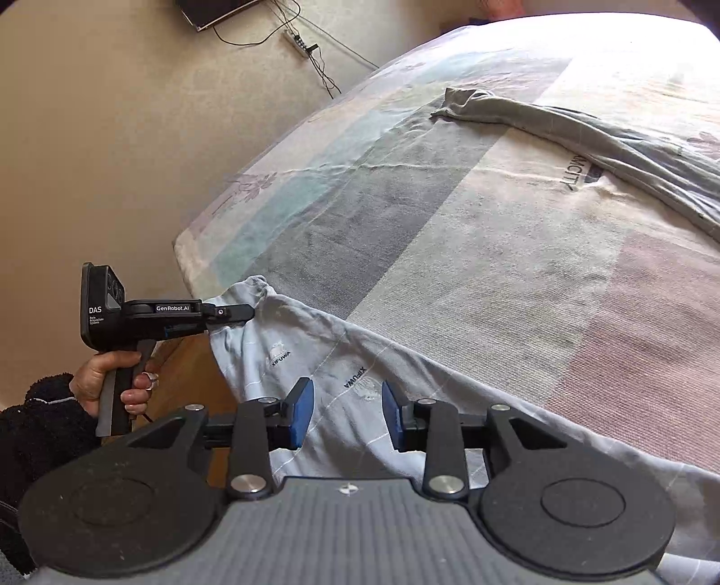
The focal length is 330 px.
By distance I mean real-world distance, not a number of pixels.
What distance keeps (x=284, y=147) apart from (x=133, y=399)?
0.815 m

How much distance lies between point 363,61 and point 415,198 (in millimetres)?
1882

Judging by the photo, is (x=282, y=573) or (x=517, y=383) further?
(x=517, y=383)

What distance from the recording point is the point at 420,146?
410mm

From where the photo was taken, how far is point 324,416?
0.754ft

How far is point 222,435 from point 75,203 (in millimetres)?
1654

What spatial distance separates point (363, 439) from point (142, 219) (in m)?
1.570

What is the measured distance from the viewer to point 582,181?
0.223 metres

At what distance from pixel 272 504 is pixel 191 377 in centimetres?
154.0

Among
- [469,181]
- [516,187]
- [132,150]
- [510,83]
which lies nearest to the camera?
[516,187]

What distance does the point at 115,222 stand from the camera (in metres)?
1.249

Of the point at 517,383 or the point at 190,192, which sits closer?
the point at 517,383

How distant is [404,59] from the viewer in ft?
3.295

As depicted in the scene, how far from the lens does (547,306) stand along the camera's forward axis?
18.4cm

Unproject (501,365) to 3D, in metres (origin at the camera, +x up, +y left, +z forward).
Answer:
(-0.033, -0.090, 0.181)

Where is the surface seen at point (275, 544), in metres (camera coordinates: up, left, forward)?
(-0.037, 0.012, 0.043)

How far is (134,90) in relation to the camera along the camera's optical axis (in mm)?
1053

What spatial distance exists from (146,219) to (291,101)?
94.8cm

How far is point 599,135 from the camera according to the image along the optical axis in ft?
0.706

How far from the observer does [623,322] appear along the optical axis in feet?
0.479

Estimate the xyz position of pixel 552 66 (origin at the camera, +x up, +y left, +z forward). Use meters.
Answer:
(0.423, -0.356, 0.386)

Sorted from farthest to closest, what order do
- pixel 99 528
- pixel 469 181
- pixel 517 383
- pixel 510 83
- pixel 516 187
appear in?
pixel 510 83
pixel 469 181
pixel 516 187
pixel 517 383
pixel 99 528

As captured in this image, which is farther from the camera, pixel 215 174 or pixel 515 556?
pixel 215 174
